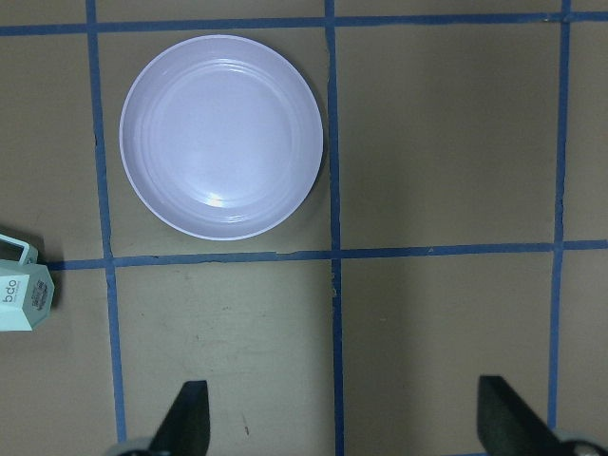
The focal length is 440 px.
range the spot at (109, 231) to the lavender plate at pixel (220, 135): 6 inches
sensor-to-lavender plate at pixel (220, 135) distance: 18 inches
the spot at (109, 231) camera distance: 18 inches
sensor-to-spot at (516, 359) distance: 19 inches
